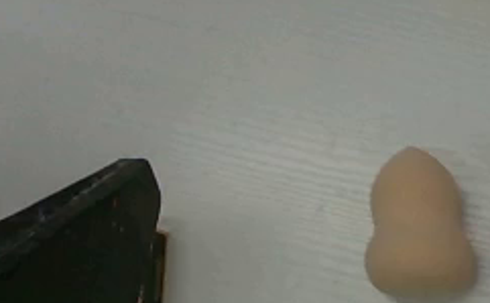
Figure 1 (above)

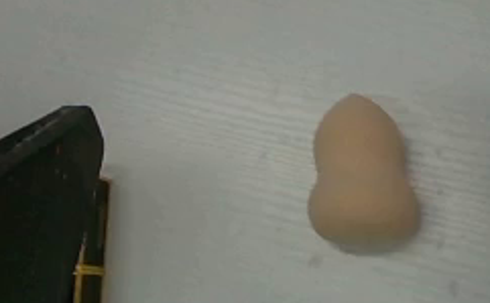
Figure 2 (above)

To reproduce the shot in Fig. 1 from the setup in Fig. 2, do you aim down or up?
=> Up.
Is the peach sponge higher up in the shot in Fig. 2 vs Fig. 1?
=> Yes.
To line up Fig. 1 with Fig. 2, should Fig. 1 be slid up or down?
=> Up.
